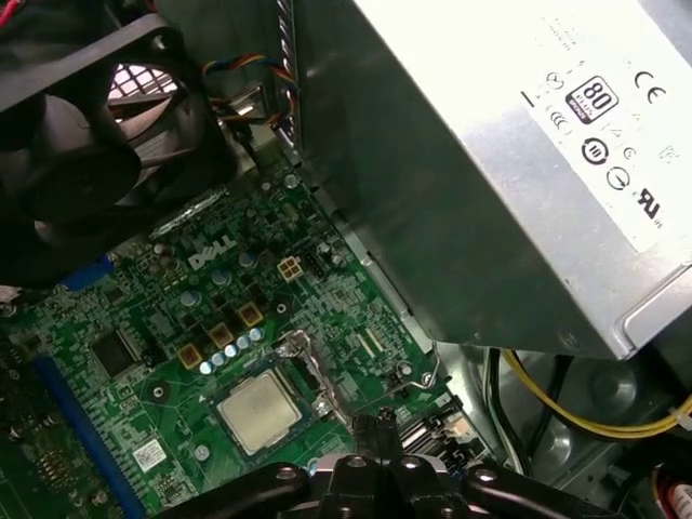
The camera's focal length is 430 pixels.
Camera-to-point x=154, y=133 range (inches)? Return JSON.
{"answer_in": 6.9}

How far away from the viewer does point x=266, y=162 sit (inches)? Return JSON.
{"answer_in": 9.3}

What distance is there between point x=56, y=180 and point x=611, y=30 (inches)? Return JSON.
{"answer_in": 6.1}

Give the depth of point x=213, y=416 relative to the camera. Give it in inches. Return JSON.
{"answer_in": 8.5}

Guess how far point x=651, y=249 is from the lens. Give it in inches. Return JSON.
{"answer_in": 3.9}

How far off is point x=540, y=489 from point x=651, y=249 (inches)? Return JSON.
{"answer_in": 2.4}

